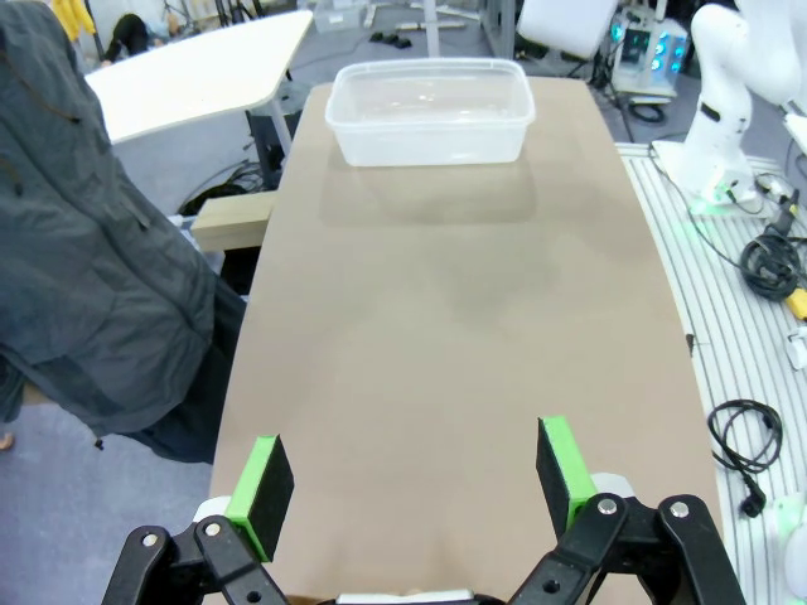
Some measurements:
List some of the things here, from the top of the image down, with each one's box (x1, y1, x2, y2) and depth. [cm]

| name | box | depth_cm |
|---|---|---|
| white table | [86, 11, 313, 155] | 102.3 |
| clear plastic container | [325, 58, 535, 166] | 81.8 |
| black power cable | [628, 101, 667, 125] | 223.3 |
| black power cable | [648, 141, 807, 301] | 70.4 |
| wooden block | [190, 192, 279, 252] | 164.0 |
| black power cable | [707, 400, 783, 518] | 48.8 |

